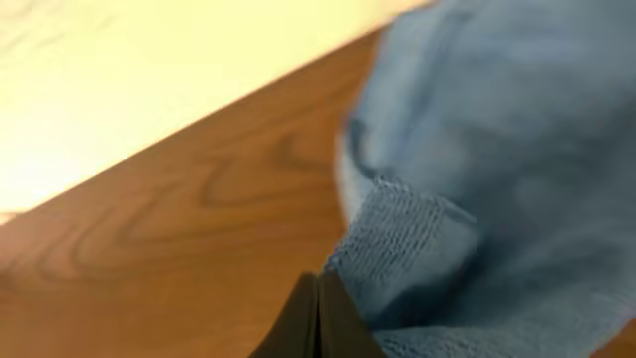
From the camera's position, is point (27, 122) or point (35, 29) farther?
point (27, 122)

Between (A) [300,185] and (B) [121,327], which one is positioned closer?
(A) [300,185]

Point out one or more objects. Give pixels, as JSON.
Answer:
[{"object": "blue cloth", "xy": [497, 139]}]

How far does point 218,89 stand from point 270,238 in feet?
0.580

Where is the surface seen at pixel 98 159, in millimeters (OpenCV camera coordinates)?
(-302, -25, 447)

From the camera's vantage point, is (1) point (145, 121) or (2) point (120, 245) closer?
(2) point (120, 245)

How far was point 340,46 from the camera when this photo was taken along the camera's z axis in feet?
0.889

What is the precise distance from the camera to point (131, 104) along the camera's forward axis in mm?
359

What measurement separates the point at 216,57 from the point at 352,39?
130 mm

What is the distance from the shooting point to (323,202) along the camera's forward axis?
233 millimetres

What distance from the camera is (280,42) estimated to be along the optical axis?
284 millimetres

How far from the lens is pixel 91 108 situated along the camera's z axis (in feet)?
1.188

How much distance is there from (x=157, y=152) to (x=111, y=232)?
0.107 metres

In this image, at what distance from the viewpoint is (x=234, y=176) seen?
0.954ft

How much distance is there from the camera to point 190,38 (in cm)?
28.5

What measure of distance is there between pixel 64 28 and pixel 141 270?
0.230m

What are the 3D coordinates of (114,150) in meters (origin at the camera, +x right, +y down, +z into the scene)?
(-0.269, -0.036, 0.431)

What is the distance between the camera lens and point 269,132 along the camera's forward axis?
283 millimetres
